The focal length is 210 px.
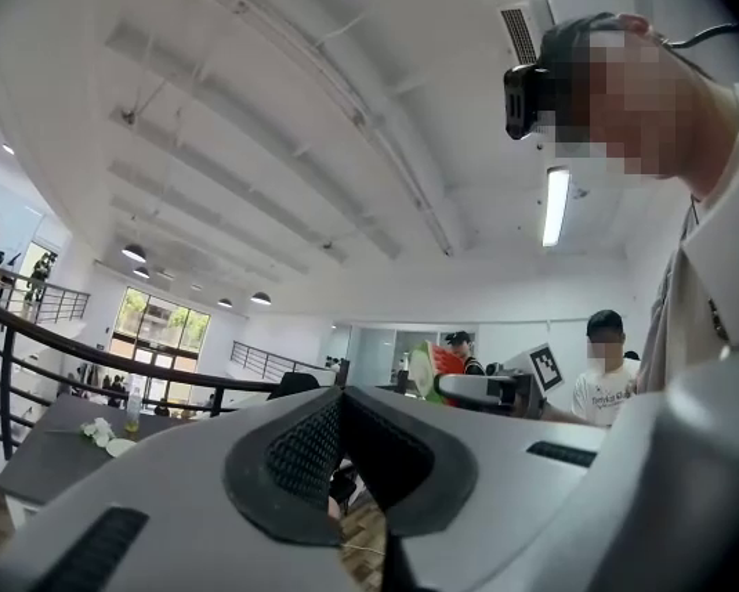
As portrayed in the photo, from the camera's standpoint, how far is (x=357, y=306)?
480.5 cm

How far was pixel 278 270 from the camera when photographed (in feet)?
19.725

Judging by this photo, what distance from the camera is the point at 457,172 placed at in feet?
7.387

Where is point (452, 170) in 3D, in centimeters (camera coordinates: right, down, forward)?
(104.2, -149.3, 225.0)

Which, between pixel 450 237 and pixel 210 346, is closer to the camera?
pixel 450 237

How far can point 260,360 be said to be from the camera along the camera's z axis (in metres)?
6.044

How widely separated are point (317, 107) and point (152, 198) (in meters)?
4.231

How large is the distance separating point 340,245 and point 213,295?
529.5 centimetres

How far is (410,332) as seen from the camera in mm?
5694

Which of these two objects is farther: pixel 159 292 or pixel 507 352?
pixel 159 292

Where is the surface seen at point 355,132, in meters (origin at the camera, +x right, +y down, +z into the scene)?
(-0.107, -1.856, 1.984)

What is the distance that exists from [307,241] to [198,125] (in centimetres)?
297.6

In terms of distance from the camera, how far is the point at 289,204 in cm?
347.3

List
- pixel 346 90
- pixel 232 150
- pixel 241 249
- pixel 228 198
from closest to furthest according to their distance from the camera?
1. pixel 346 90
2. pixel 232 150
3. pixel 228 198
4. pixel 241 249

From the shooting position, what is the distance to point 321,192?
9.138 feet

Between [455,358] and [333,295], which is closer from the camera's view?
[455,358]

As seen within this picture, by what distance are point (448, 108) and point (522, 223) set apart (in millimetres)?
2053

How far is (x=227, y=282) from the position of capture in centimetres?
661.2

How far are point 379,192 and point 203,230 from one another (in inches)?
175.71

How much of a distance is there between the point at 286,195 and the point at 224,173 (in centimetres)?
119.2

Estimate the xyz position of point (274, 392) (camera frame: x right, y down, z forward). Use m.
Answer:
(-0.682, 0.721, 1.371)

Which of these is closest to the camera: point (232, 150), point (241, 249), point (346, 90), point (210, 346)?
point (346, 90)

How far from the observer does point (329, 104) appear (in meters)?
1.667
